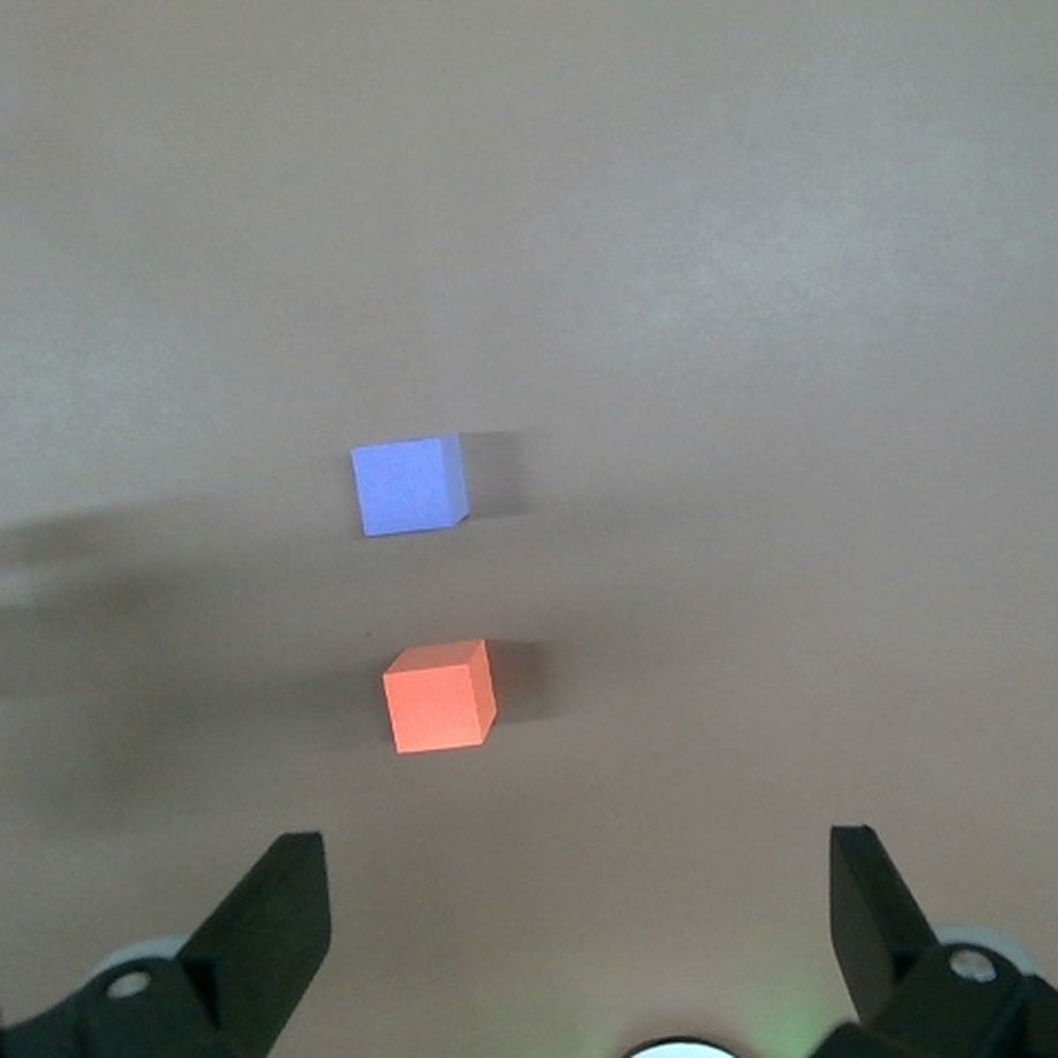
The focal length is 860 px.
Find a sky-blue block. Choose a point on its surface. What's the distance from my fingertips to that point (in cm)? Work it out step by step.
Where the fingertips would meet: at (579, 843), depth: about 16.4 cm
Sky-blue block: at (413, 490), depth: about 56.6 cm
Forward = object depth - fingertip depth = 56.6 - 16.4 = 40.2 cm
Right of the fingertips: about -13.7 cm
Down from the fingertips: about -8.8 cm
Total distance = sqrt(forward^2 + right^2 + down^2) = sqrt(40.2^2 + (-13.7)^2 + (-8.8)^2) = 43.4 cm
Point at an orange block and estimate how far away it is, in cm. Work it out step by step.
Position in the image: (441, 704)
Opposite edges: (434, 647), (446, 748)
Apparent span = sqrt((446 - 434)^2 + (748 - 647)^2) = 102 px
Actual span: about 7.3 cm
Depth = focal length * actual span / apparent span = 860 * 7.3 / 102 = 61.5 cm
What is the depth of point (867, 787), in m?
0.671
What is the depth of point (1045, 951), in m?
0.696
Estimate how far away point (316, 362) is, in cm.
61.3
